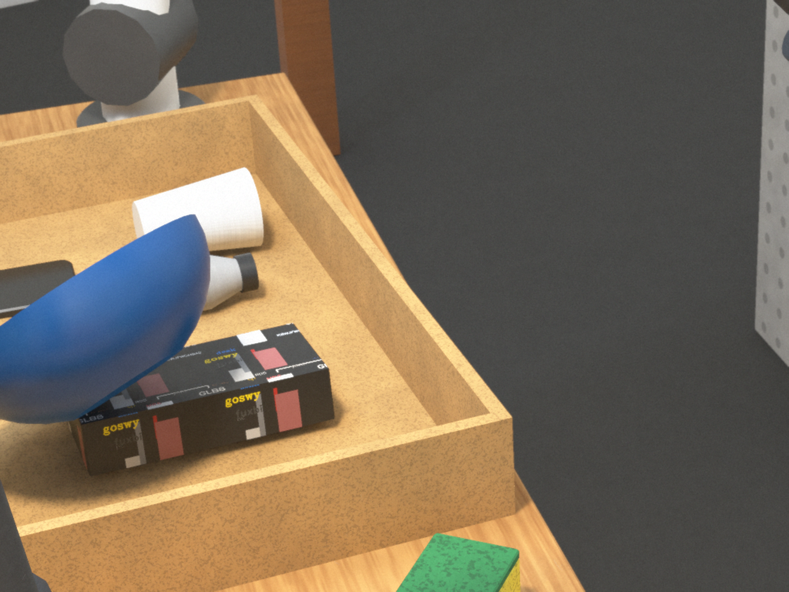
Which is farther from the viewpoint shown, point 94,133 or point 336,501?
point 94,133

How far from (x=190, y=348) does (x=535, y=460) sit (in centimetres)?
137.7

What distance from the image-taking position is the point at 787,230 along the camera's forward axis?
2797 millimetres

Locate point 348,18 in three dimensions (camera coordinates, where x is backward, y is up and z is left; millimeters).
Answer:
(-4338, 632, 104)

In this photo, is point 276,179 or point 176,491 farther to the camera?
point 276,179

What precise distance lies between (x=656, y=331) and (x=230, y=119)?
1425 millimetres

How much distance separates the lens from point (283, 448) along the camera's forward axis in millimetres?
1333

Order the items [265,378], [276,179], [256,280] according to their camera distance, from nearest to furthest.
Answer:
[265,378], [256,280], [276,179]

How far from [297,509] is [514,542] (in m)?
0.144

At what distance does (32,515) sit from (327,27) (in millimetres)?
2357

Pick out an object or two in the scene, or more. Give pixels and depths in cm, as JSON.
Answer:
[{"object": "cup", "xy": [213, 207], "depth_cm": 156.4}]

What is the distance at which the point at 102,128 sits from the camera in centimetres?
167.2

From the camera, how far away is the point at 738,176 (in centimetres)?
348.5

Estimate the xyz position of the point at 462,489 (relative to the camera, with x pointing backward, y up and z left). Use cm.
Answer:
(-122.8, -12.4, -4.4)

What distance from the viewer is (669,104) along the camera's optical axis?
3.794m

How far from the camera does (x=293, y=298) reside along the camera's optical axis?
5.005ft

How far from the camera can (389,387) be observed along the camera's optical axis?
1396mm

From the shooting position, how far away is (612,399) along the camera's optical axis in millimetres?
2833
